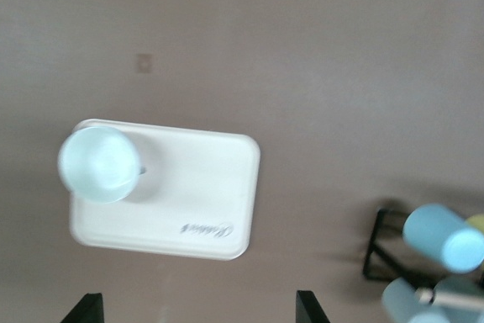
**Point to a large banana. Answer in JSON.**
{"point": null}

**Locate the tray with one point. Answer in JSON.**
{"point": [194, 196]}

